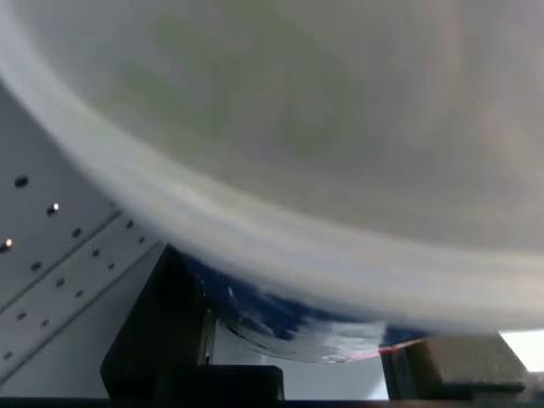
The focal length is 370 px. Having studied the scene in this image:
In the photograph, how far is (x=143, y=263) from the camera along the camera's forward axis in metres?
0.247

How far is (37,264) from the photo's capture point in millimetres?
177

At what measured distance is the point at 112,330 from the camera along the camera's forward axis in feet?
0.740

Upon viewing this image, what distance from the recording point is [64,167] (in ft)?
0.507

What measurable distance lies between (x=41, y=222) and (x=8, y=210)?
1.8 cm

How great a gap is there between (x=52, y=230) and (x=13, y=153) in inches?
1.97

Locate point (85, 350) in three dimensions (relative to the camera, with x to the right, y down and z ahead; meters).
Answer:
(-0.111, 0.088, 0.219)

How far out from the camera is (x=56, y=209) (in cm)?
16.6

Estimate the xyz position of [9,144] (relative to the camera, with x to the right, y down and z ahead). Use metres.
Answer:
(-0.092, -0.021, 0.129)

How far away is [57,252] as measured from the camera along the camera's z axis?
0.594 feet

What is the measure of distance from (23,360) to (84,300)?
0.046 m

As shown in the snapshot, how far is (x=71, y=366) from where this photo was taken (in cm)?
21.4

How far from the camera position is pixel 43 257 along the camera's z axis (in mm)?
177

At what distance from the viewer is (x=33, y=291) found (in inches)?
7.28

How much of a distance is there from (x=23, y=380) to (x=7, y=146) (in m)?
0.154

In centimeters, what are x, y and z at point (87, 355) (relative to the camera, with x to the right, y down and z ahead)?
(-10.9, 9.0, 21.8)
